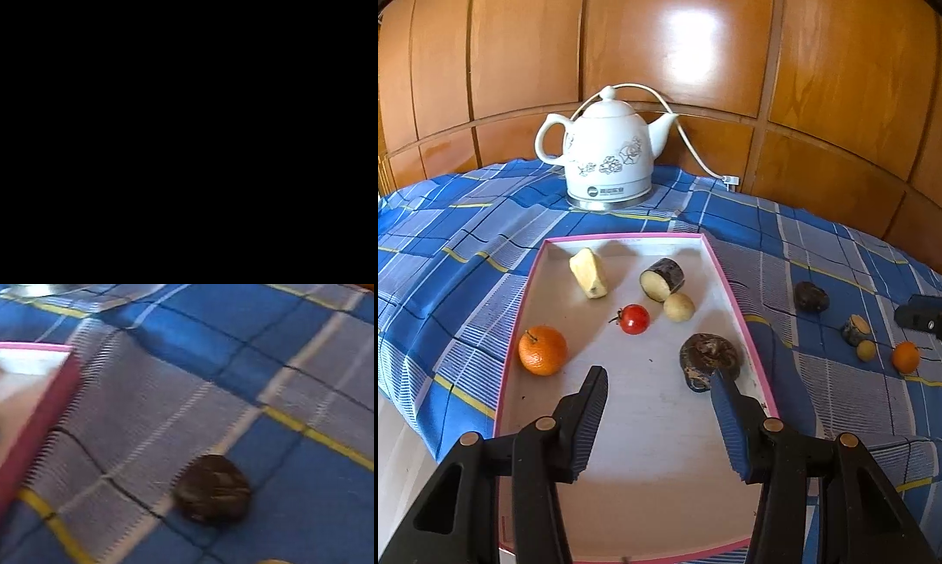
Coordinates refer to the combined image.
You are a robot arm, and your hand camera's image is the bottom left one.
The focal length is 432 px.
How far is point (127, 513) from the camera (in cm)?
24.9
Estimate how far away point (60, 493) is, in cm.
23.9
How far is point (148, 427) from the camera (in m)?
0.287
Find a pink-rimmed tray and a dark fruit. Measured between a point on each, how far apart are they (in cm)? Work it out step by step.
Pink-rimmed tray: pixel (24, 463), depth ≈ 25.2 cm
Dark fruit: pixel (211, 488), depth ≈ 23.0 cm
Difference in the image plane ≈ 11.4 cm
Depth difference = 25.2 − 23.0 = 2.2 cm
Total distance = √(difference in the image plane² + depth difference²) = √(11.4² + 2.2²) = 11.6 cm
